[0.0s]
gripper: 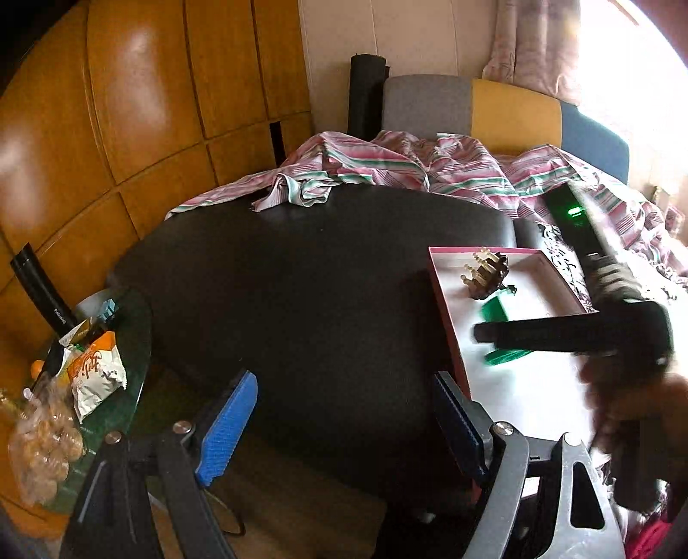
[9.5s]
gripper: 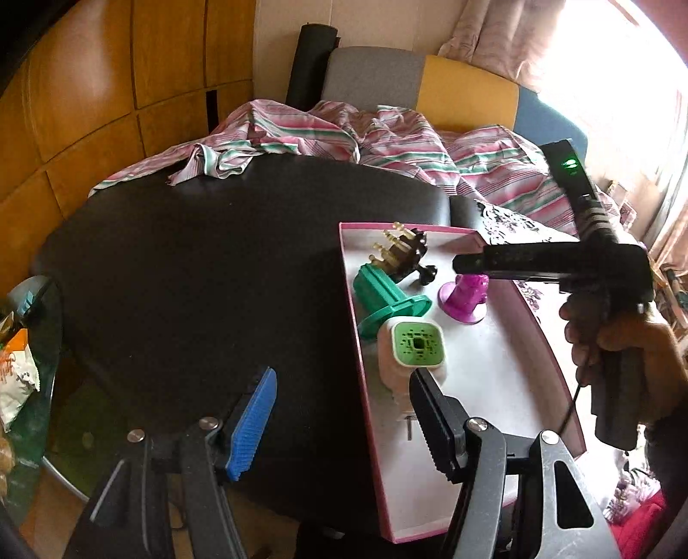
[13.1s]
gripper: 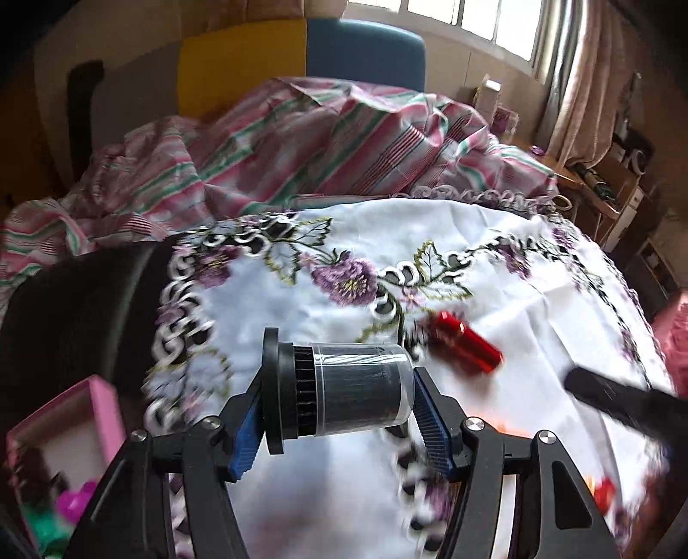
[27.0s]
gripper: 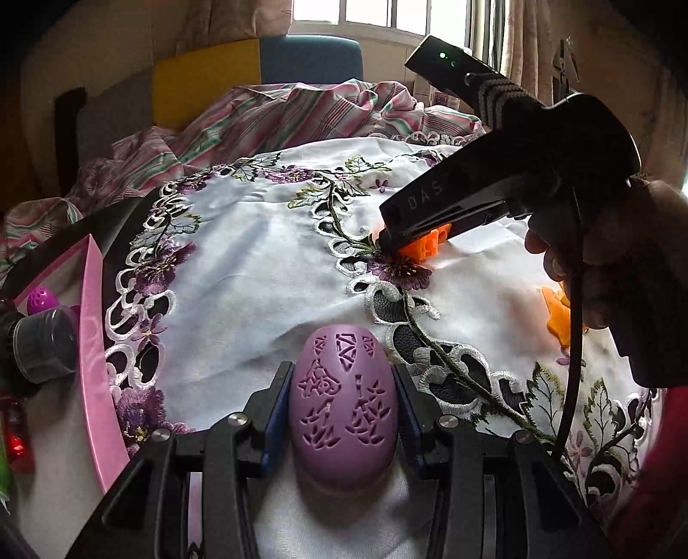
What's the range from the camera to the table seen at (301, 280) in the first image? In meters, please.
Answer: 0.360
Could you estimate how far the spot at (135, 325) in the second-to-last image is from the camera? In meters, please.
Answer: 0.203
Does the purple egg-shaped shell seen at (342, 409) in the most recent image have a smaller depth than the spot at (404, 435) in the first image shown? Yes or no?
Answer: Yes.
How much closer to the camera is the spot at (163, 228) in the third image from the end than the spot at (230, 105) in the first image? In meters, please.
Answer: 0.442
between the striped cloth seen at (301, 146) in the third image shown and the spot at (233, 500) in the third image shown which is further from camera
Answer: striped cloth seen at (301, 146) in the third image shown
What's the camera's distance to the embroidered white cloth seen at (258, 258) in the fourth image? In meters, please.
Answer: 0.183
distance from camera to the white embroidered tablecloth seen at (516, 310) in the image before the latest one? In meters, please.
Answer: 0.246
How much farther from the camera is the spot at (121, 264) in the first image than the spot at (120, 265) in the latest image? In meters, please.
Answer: 0.315
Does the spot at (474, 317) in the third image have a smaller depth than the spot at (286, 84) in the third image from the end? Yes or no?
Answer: Yes.
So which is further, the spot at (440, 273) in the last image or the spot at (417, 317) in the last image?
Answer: spot at (440, 273) in the last image
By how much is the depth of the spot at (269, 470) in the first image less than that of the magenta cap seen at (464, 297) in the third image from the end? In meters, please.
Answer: 0.058
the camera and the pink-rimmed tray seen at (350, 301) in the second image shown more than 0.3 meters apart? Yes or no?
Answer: No.
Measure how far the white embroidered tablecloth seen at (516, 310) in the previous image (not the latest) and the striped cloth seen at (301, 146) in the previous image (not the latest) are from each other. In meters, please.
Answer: 0.429
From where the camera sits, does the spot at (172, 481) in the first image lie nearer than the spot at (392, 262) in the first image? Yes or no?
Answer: Yes.
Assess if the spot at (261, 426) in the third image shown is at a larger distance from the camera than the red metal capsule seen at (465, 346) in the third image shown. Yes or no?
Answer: No.
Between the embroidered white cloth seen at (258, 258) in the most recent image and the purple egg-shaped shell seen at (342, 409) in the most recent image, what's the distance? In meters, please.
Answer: 0.133
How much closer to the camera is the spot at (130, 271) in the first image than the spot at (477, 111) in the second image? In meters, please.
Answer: 0.239
